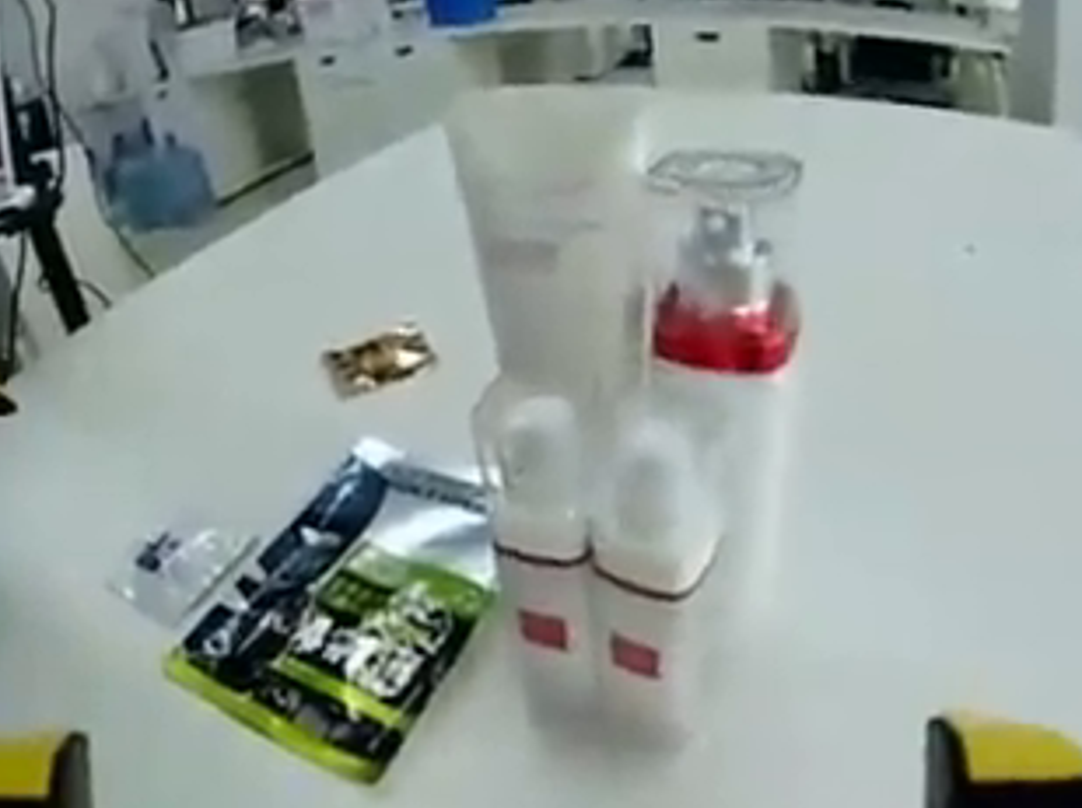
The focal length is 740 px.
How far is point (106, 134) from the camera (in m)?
3.476
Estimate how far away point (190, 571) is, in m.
0.317
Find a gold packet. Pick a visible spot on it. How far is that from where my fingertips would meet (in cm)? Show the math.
Where the fingertips would meet: pixel (567, 711), depth ≈ 12.8 cm
Gold packet: pixel (383, 362), depth ≈ 45.5 cm
Forward = object depth − fingertip depth = 45.5 − 12.8 = 32.7 cm
Right of the fingertips ≈ -8.8 cm
Down from the fingertips ≈ -8.7 cm
Distance = √(forward² + right² + down²) = √(32.7² + (-8.8)² + (-8.7)²) = 35.0 cm
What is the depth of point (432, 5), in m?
2.683
